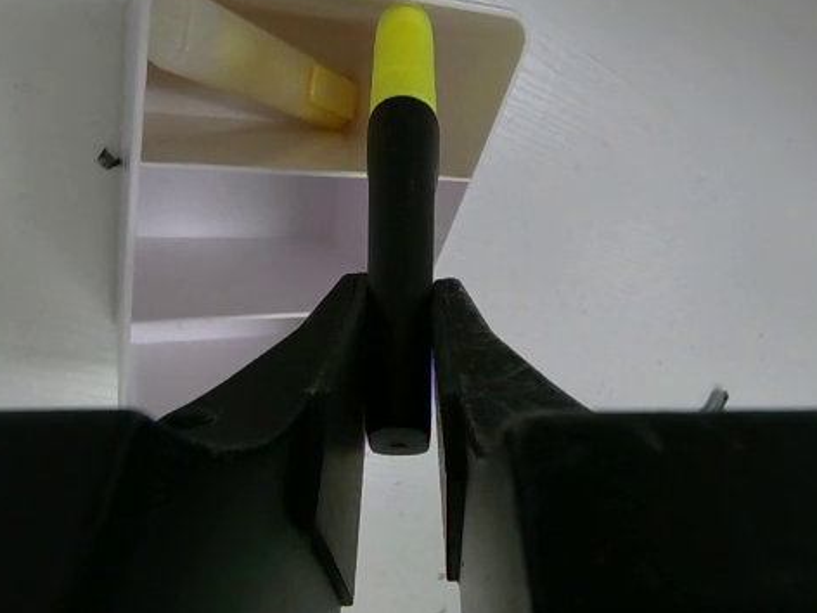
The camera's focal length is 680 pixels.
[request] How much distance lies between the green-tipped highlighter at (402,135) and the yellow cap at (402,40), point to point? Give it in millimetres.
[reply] Approx. 30 mm
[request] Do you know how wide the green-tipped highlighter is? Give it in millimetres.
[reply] Approx. 13 mm
